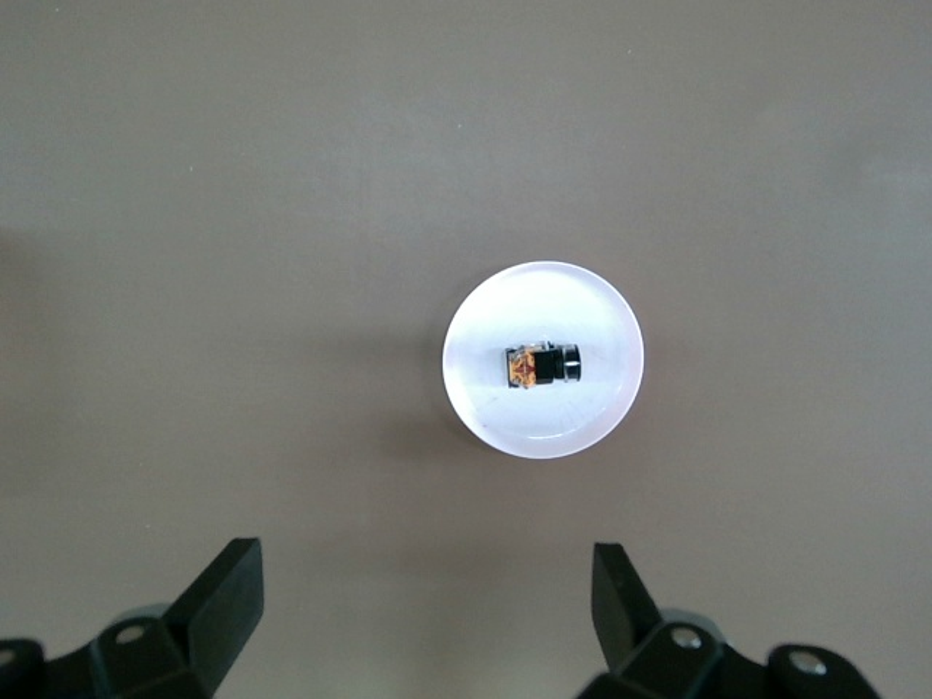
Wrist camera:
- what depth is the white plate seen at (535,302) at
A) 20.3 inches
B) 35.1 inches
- A) 20.3 inches
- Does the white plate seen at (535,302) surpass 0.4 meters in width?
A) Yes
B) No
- B) No
